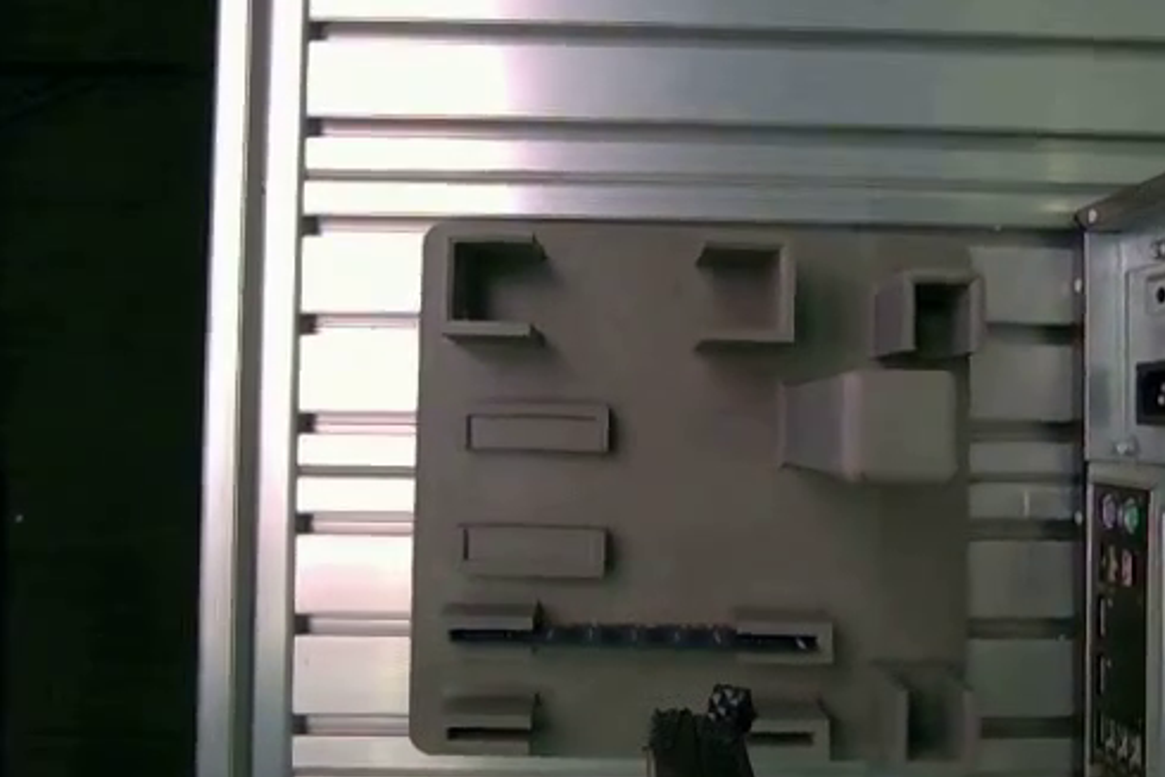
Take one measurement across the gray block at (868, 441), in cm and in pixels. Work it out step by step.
Actual span ≈ 2.7 cm
Opposite edges: (868, 371), (868, 481)
Apparent span = 481 - 371 = 110 px
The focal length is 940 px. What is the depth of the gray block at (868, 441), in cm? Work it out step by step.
Distance = focal length * actual span / apparent span = 940 * 2.7 / 110 = 23.1 cm
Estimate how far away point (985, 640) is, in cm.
37.7
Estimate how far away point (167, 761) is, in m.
1.157
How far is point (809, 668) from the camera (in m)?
0.367
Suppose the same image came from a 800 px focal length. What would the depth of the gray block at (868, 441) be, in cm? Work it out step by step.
Distance = focal length * actual span / apparent span = 800 * 2.7 / 110 = 19.6 cm
